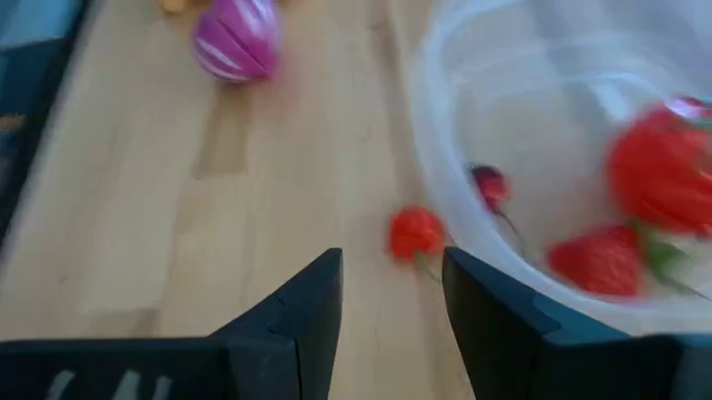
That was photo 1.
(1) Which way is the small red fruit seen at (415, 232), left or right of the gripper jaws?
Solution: right
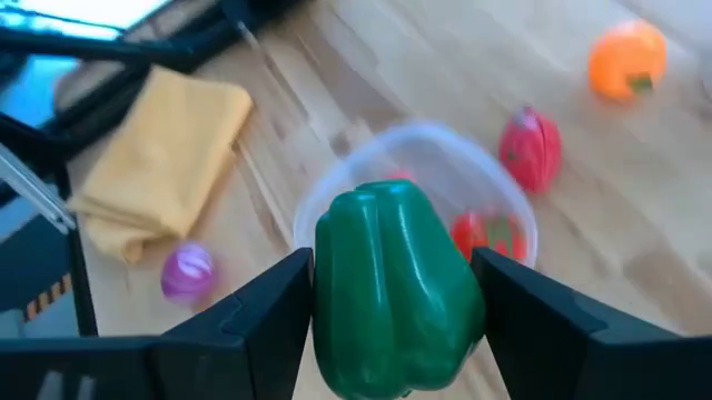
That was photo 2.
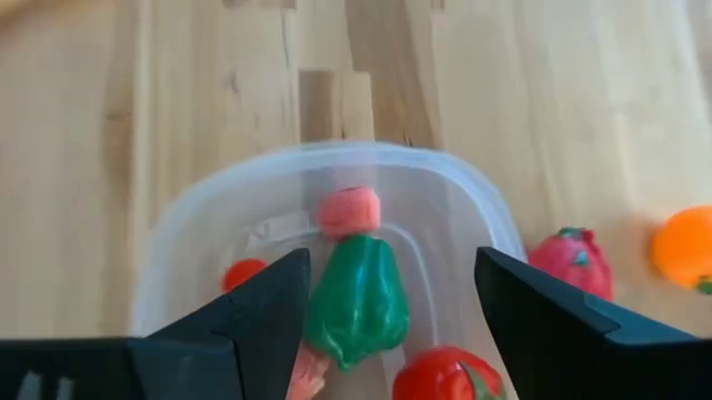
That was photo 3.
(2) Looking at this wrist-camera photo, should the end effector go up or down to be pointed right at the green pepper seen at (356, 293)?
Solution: down
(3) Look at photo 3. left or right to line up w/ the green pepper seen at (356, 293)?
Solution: left
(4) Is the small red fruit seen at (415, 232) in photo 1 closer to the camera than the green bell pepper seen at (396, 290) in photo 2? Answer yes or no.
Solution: No.
